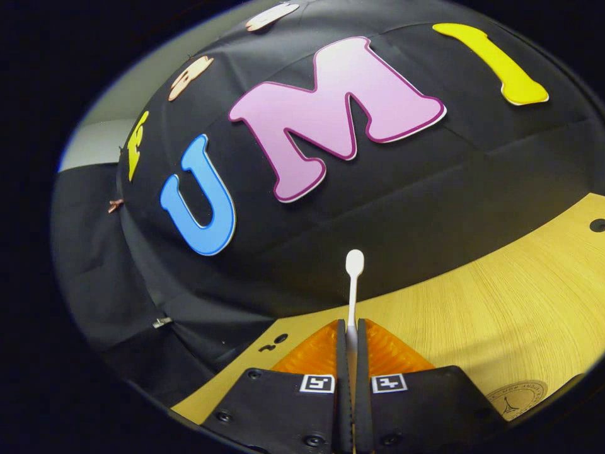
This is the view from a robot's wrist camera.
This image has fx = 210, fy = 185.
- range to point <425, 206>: 31.3 cm
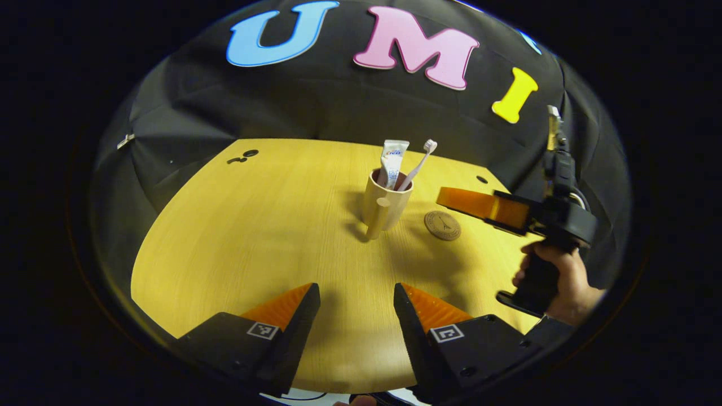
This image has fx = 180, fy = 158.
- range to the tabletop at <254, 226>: 29.1 cm
